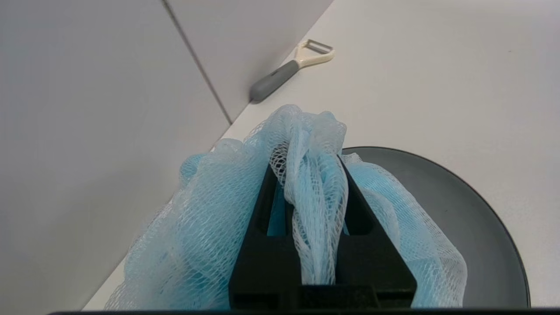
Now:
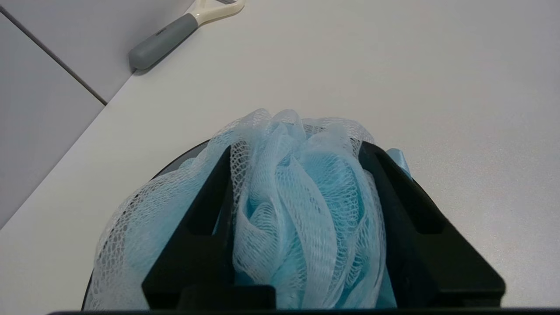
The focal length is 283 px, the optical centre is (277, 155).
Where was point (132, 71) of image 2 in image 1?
[249, 101]
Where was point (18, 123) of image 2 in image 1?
[186, 133]
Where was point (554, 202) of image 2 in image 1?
out of view
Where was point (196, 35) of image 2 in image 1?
[297, 76]
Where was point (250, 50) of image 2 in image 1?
[342, 90]
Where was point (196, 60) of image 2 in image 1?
[299, 95]
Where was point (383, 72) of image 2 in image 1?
[449, 114]
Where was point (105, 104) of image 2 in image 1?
[230, 124]
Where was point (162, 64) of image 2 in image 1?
[272, 97]
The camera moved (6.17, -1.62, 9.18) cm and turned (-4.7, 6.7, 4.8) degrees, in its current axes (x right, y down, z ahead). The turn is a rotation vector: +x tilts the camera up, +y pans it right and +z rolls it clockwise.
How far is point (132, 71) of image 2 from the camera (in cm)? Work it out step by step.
In image 1: (249, 101)
Lens distortion: small
With the camera's turn undone = (249, 101) rotated by (4.7, -6.7, -4.8) degrees = (209, 79)
Disparity in x = 209 - 132 = 77 px
Pixels from centre = 209 - 277 = -68 px
Depth = (focal length * move right - pixels from centre * move ahead) / disparity = (283 * 6.17 - (-68) * 9.18) / 77 = (1746.11 - (-624.24)) / 77 = 2370.35 / 77 = 30.8 cm
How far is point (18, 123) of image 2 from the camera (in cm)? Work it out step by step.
In image 1: (186, 133)
Lens distortion: small
With the camera's turn undone = (186, 133) rotated by (4.7, -6.7, -4.8) degrees = (144, 117)
Disparity in x = 144 - 18 = 126 px
Pixels from centre = 144 - 277 = -133 px
Depth = (focal length * move right - pixels from centre * move ahead) / disparity = (283 * 6.17 - (-133) * 9.18) / 126 = (1746.11 - (-1220.94)) / 126 = 2967.05 / 126 = 23.5 cm
